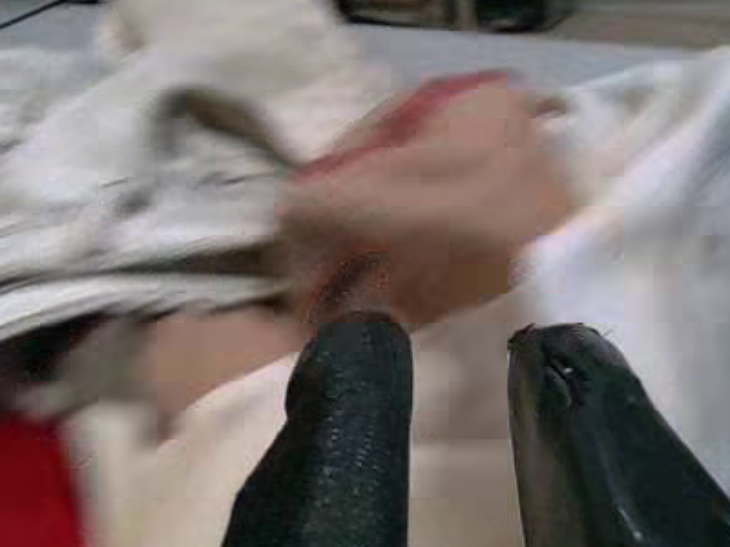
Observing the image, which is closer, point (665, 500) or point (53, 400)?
point (665, 500)

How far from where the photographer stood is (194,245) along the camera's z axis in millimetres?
214

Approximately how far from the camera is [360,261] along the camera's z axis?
0.573 feet

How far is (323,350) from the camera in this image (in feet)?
0.270

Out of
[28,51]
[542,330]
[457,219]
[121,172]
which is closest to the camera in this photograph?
[542,330]

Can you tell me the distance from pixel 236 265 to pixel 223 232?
1.2cm

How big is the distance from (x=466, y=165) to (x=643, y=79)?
0.096 metres

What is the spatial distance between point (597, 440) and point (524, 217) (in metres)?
0.103

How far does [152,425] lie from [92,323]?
0.119ft

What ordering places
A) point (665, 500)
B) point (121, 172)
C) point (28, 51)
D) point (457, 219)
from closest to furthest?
point (665, 500) → point (457, 219) → point (121, 172) → point (28, 51)

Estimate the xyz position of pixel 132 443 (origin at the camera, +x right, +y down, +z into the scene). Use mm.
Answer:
(-60, 44, 189)

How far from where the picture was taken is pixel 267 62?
358 mm

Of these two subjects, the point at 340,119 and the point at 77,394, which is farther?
the point at 340,119

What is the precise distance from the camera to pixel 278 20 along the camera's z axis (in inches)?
14.91

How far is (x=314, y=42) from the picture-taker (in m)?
0.378

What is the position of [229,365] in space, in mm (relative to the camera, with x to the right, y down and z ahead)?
(-35, 24, 192)

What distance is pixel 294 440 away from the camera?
0.226 feet

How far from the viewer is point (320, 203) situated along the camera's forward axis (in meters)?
0.175

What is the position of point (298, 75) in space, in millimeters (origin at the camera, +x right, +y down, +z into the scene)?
(-32, -96, 361)

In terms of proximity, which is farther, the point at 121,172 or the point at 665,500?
the point at 121,172

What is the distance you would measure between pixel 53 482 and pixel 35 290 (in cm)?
5.4

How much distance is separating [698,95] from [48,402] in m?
0.205

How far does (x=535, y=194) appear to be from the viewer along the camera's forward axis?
17.0 centimetres
